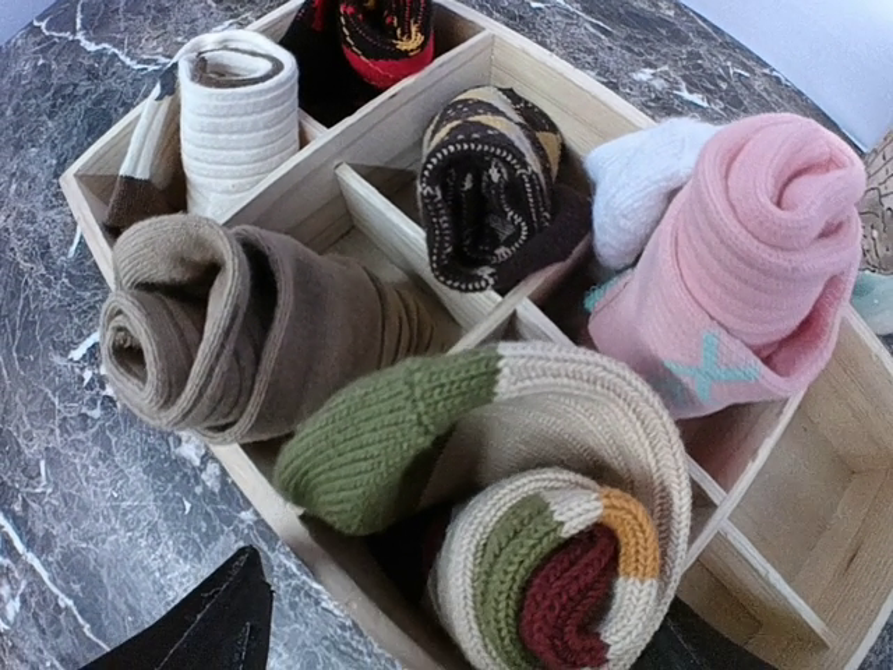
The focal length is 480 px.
In this image, is the pink sock at x=723, y=314 less than 4.3 cm from the tips of the fingers?
No

